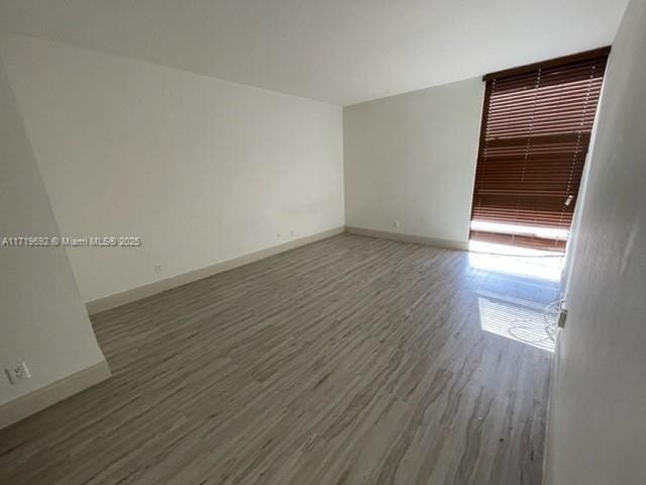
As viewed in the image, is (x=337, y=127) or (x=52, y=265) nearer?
(x=52, y=265)

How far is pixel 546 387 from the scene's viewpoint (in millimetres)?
1774

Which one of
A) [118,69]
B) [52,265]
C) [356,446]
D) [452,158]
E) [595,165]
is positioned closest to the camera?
[356,446]

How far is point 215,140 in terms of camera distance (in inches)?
144

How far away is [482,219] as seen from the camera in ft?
14.0

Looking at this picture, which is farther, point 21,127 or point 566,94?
point 566,94

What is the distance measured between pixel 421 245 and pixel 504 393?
3.44 metres

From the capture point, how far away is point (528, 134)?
145 inches

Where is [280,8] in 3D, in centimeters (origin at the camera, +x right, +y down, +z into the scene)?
(-33, -181, 200)

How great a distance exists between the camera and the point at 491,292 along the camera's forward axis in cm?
312

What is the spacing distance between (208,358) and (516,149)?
477cm

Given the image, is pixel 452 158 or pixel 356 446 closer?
pixel 356 446

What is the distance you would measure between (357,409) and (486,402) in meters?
0.84

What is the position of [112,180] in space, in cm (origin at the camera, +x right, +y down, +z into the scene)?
(-237, -70, 289)

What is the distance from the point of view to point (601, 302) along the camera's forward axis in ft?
2.65

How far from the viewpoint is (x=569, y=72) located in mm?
3232

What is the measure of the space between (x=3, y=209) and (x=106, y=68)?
2.05 meters

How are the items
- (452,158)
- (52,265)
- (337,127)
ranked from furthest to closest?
(337,127) > (452,158) > (52,265)

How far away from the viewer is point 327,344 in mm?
2299

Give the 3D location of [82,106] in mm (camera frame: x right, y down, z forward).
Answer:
(-2445, -1379, 2615)

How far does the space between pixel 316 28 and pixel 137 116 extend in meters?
2.23

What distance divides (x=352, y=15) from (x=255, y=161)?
2523 millimetres

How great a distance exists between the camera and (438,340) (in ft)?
7.55
